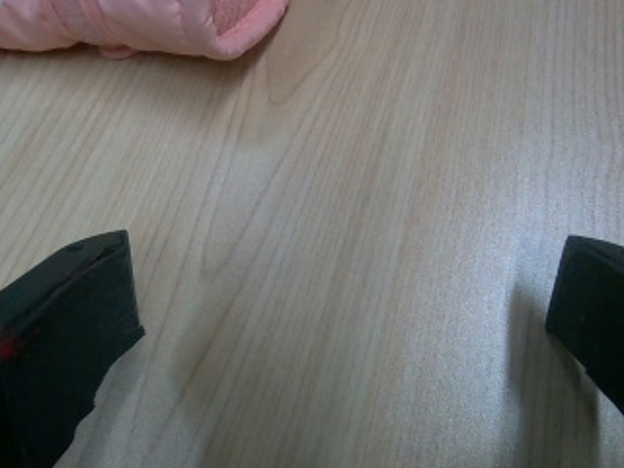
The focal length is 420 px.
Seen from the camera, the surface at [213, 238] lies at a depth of 11.6cm.
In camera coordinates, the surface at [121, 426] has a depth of 9.7cm.
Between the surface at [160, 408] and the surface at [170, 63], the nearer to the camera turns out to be the surface at [160, 408].
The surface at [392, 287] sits 10.6cm from the camera.
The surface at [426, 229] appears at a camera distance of 11.2cm.
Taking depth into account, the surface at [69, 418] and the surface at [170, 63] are 12.2cm apart.
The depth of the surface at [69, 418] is 6.8cm.
